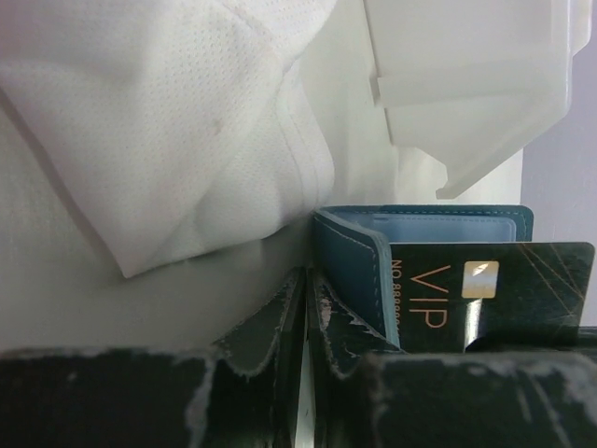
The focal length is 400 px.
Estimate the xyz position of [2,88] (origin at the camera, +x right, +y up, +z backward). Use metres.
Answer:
(-0.053, 0.025, -0.073)

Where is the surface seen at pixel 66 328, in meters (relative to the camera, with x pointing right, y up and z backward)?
(-0.050, -0.023, -0.088)

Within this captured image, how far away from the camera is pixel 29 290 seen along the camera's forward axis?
0.268 ft

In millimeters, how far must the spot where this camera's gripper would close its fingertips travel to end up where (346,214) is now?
28

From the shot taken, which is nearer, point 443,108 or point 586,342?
point 586,342

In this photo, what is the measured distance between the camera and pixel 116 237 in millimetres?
87

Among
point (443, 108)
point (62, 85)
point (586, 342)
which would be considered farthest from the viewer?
point (443, 108)

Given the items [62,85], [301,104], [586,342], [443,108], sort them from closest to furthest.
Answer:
[62,85], [586,342], [301,104], [443,108]

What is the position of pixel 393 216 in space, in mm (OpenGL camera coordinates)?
(37, 3, -154)

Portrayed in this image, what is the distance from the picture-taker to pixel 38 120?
0.077 meters

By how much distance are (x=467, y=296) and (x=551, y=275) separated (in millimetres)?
21

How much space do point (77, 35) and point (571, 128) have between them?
0.643 m

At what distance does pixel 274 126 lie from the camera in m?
0.122

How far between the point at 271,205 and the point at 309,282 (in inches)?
1.06

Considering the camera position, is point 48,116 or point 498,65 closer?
point 48,116

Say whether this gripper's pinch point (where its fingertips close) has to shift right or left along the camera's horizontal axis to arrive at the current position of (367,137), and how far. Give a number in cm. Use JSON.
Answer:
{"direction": "right", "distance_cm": 3.0}

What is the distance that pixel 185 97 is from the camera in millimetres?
87

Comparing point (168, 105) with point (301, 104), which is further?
point (301, 104)

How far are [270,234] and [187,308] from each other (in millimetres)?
36

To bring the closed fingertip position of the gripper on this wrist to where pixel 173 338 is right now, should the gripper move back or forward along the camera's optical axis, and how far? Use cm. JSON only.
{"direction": "back", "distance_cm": 3.9}

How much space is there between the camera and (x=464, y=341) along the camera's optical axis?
0.362 feet

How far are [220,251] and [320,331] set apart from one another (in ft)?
0.154

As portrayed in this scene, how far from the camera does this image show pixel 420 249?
106 millimetres

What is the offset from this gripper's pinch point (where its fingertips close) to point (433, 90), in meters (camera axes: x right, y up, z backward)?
(0.058, 0.078, -0.026)

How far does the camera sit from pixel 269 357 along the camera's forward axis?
0.228 feet

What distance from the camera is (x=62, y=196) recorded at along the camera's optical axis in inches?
3.33

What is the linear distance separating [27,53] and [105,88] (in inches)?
0.53
